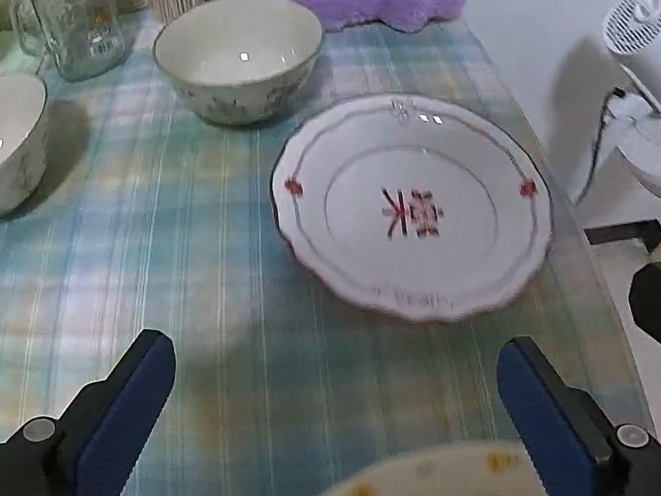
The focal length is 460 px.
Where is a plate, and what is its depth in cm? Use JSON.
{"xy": [407, 202], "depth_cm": 30.3}
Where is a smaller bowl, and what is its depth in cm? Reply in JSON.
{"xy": [236, 57], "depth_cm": 35.1}
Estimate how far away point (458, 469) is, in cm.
17.2
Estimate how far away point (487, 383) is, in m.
0.235
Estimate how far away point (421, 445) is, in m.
0.215
